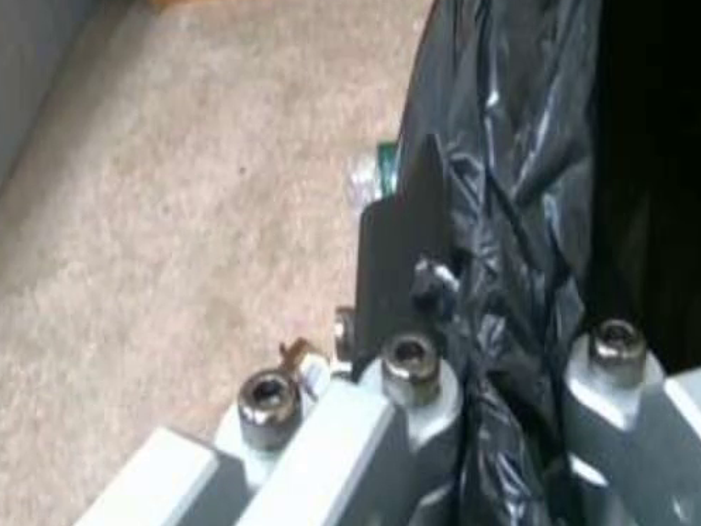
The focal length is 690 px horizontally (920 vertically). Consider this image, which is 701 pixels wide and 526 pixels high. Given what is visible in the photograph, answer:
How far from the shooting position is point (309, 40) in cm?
84.7

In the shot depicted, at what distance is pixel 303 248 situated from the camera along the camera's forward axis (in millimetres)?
652

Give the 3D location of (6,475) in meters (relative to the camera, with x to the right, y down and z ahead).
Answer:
(-0.284, 0.131, 0.587)

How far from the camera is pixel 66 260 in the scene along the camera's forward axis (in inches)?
28.43

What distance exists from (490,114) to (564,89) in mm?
12

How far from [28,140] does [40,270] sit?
0.666 feet

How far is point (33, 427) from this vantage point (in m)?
0.61

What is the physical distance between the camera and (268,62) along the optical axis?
839mm

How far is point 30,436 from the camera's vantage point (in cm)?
60.4

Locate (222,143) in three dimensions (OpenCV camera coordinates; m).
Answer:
(-0.143, -0.101, 0.772)

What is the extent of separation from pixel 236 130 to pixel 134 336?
0.23 metres

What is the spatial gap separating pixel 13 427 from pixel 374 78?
17.52 inches

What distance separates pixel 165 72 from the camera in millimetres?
884

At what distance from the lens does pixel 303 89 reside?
792mm

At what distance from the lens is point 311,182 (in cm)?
70.1

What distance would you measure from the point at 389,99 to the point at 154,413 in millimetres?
347

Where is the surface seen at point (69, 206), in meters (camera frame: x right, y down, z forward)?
(-0.311, -0.048, 0.774)

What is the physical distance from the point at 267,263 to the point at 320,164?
108 millimetres
